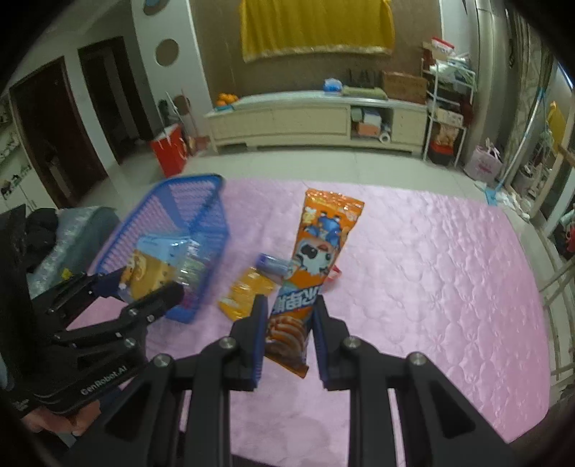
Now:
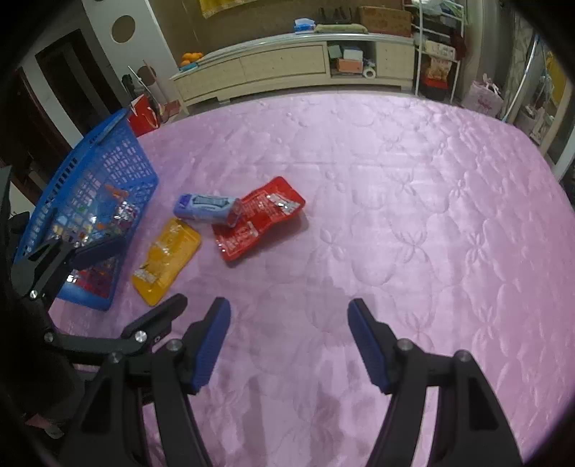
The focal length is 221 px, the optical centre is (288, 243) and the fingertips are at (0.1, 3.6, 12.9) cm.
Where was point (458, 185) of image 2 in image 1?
[431, 263]
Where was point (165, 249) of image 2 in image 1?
[247, 288]
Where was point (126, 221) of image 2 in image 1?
[209, 262]
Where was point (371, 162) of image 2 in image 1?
[379, 248]
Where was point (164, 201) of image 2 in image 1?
[238, 252]
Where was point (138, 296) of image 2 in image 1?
[225, 317]
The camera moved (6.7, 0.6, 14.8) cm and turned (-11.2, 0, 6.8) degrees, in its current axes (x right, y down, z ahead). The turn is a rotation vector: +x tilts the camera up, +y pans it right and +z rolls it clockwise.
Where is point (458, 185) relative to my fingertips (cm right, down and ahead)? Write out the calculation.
In image 1: (431, 263)
Lens distortion: too large to triangulate
Depth ≈ 18.2 cm
Right of the camera ≈ 18.6 cm
Down from the camera ≈ -6.4 cm
From the fingertips = (right, down, depth) − fingertips = (18.6, -6.4, 18.2) − (0.1, 3.6, 12.9) = (18.5, -10.0, 5.3) cm
Between the fingers? no
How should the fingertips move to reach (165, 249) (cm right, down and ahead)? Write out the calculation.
In image 1: (247, 288)
Lens distortion: too large to triangulate
Depth ≈ 20.1 cm
Right of the camera ≈ -12.7 cm
Down from the camera ≈ 0.6 cm
From the fingertips = (right, down, depth) − fingertips = (-12.7, 0.6, 20.1) − (0.1, 3.6, 12.9) = (-12.8, -3.0, 7.2) cm
Between the fingers? no
